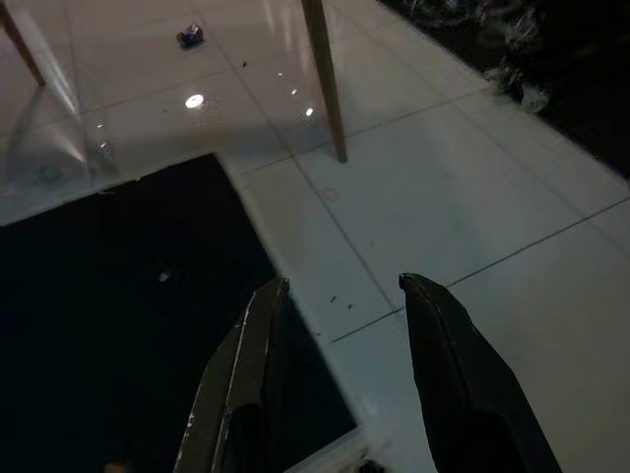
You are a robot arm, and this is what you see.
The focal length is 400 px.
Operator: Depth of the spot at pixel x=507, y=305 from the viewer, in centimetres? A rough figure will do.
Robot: 85 cm.
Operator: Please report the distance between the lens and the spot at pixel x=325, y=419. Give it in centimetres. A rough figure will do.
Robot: 73 cm.
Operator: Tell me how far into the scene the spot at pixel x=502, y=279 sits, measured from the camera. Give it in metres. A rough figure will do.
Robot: 0.89 m.
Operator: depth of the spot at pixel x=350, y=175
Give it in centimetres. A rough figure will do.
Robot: 108 cm.
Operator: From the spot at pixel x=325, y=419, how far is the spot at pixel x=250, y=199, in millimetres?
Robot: 562 mm.
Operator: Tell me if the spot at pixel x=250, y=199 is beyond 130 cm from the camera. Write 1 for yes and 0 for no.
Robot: 0
